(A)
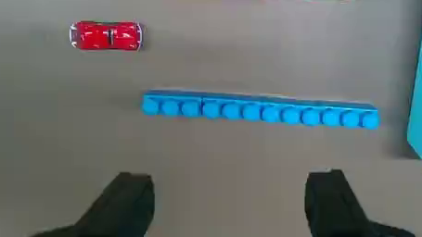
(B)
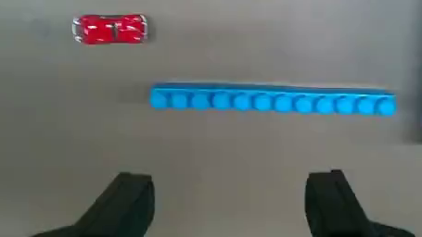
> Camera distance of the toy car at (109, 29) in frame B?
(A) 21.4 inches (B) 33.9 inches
(A) 21.4 inches
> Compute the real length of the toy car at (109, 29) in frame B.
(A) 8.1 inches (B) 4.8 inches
(B) 4.8 inches
